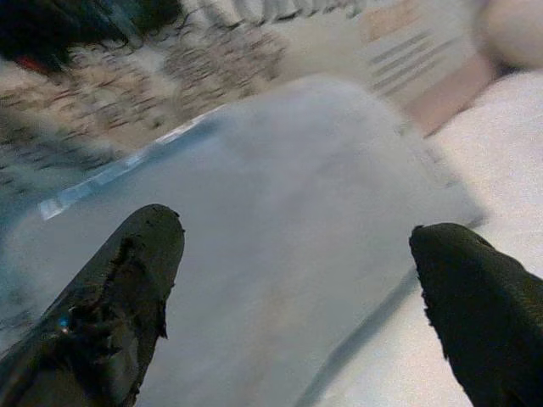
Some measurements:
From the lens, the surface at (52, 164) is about 26.5 centimeters away.
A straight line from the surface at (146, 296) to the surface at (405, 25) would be 66.1 centimeters long.
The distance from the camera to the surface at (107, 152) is 29.0 centimeters.
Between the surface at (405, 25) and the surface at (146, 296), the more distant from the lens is the surface at (405, 25).
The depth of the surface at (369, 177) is 29.9 centimeters.
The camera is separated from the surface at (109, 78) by 29.8 centimeters.
